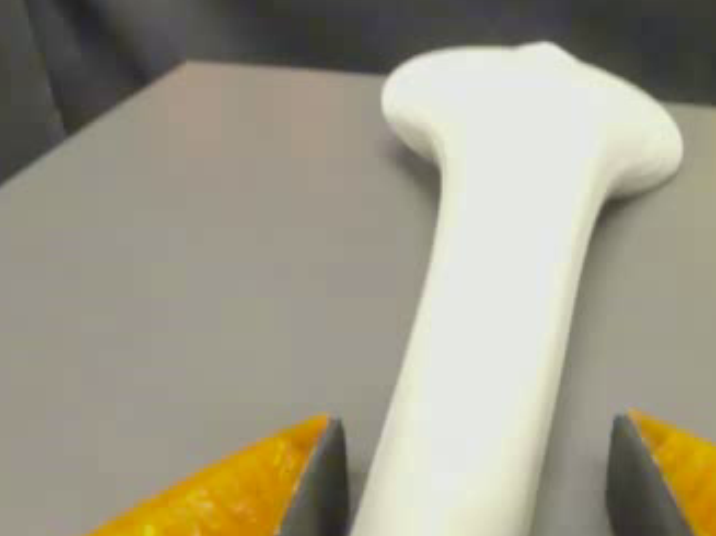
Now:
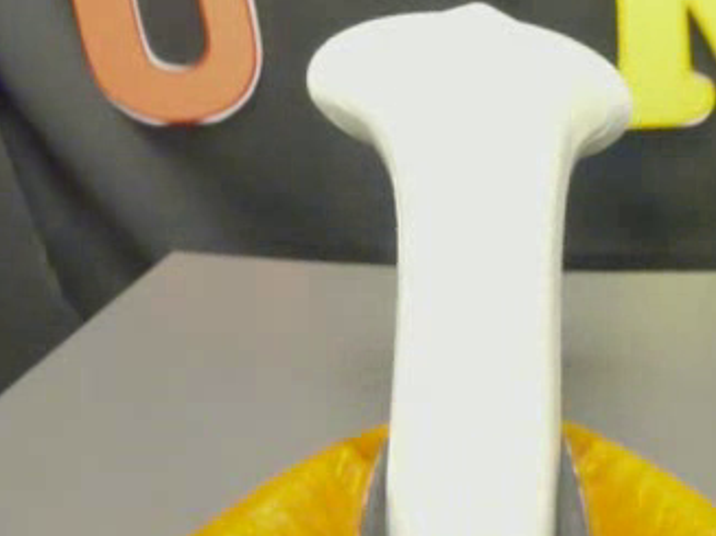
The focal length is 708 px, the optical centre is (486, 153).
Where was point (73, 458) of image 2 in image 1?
out of view
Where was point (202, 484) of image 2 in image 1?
[165, 377]
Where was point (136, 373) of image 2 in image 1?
[105, 208]
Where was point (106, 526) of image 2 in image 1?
[9, 437]
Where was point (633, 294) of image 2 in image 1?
out of view
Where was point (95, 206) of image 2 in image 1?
[109, 33]
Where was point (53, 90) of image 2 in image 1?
out of view
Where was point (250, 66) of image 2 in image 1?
out of view
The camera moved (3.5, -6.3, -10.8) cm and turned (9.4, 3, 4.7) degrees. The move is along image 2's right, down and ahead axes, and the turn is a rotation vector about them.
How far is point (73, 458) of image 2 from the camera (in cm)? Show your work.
Same point in image 1: out of view, so can't triangulate
Estimated depth ≈ 26.5 cm
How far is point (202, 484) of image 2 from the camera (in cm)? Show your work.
Same point in image 1: (165, 377)
Lens distortion: too large to triangulate
Estimated depth ≈ 25.7 cm
